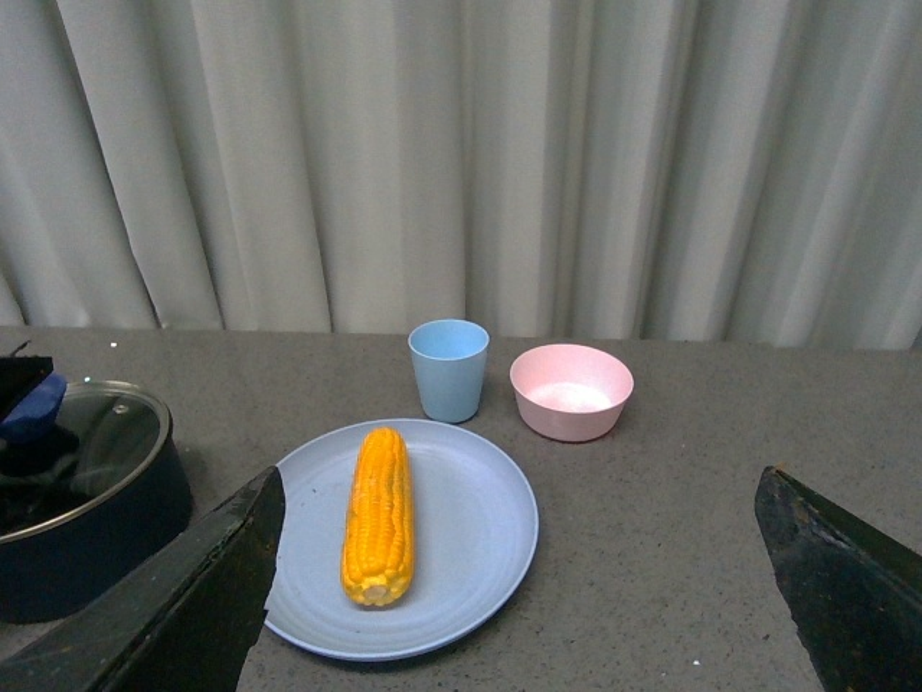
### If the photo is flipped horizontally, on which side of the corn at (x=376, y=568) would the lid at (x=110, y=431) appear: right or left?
right

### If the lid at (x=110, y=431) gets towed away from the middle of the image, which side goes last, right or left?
right

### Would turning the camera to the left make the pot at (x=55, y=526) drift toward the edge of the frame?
no

